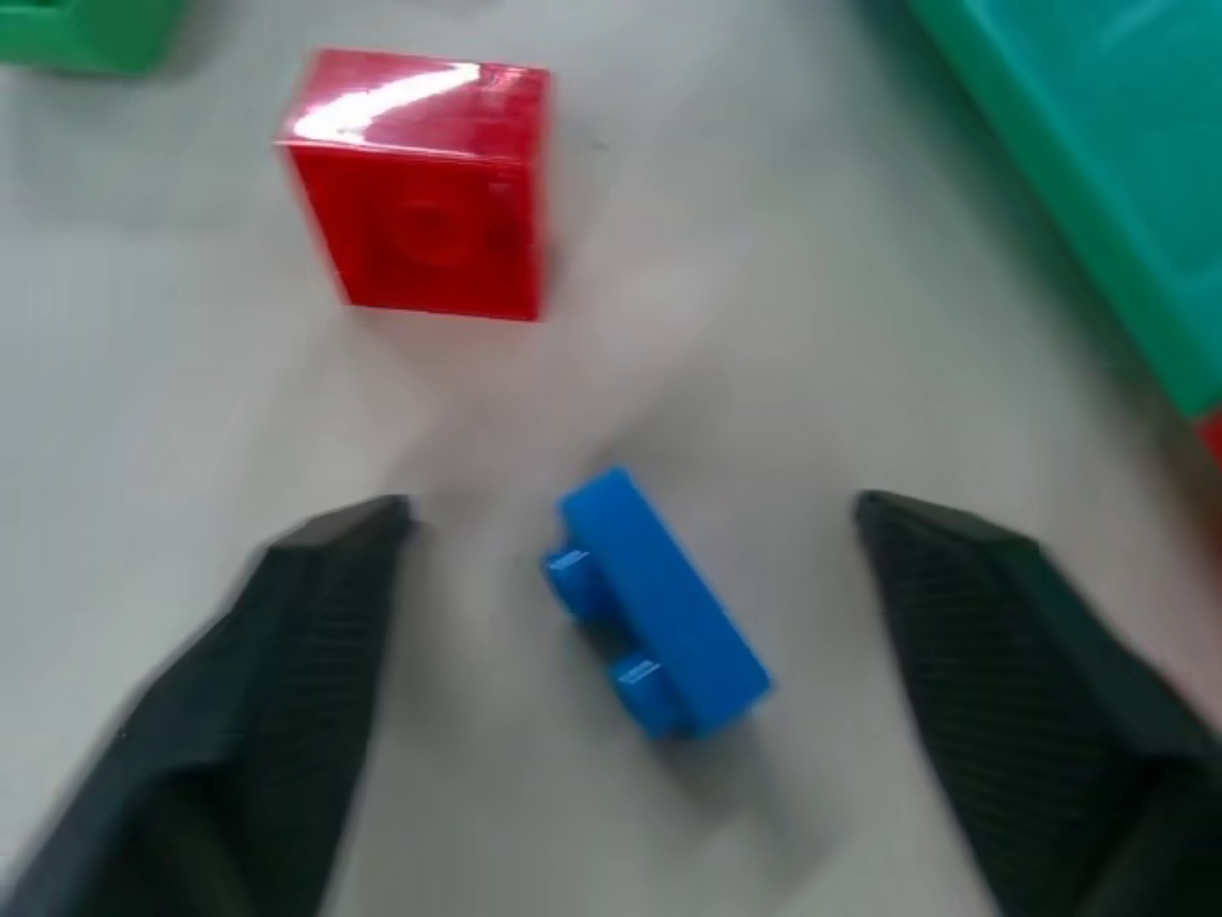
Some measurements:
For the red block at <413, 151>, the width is 3.1cm.
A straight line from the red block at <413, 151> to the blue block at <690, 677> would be 7.0cm long.
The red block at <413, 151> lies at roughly 9.1cm from the camera.
